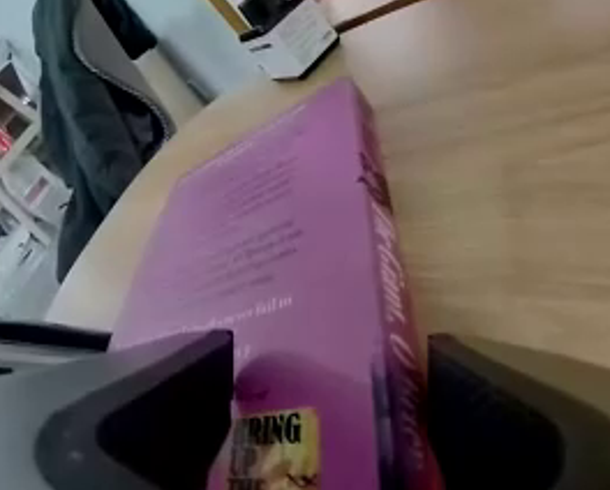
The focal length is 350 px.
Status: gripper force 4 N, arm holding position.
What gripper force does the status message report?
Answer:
The status message reports a gripper force of 4 N.
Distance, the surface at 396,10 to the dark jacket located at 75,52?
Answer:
about 0.544 m
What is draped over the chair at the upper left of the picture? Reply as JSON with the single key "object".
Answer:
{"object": "dark garment"}
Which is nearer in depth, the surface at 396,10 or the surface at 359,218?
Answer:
the surface at 359,218
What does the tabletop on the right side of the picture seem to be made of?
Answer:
It seems to be made of light-coloured wood or a wood-look laminate.
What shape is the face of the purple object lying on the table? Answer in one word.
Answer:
Rectangular
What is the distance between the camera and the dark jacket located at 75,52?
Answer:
about 0.487 m
